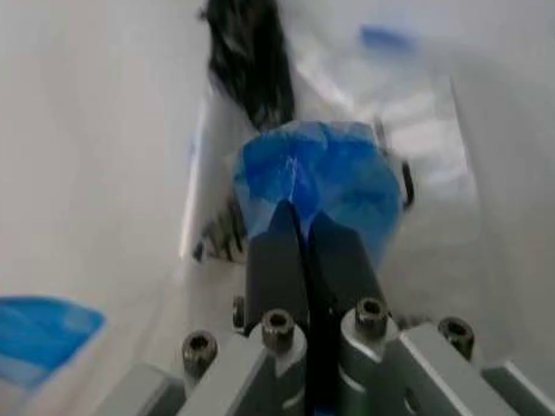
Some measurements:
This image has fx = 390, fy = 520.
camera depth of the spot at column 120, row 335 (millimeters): 598
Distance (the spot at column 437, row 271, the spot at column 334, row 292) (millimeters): 261
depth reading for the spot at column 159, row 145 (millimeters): 476
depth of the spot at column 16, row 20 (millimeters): 497
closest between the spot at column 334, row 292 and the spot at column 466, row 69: spot at column 334, row 292
